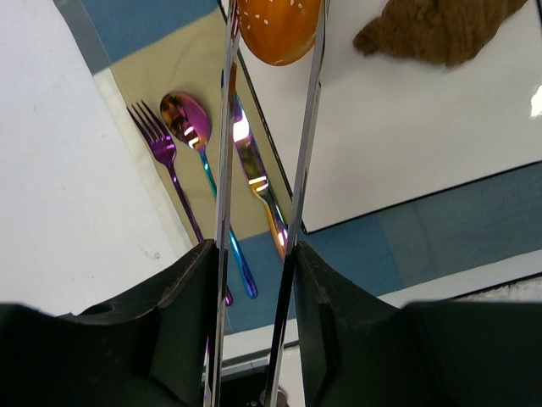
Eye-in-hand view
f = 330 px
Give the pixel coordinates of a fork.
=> (165,153)
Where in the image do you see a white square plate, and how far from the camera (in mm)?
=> (406,136), 267 millimeters
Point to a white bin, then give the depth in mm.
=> Can't see any white bin.
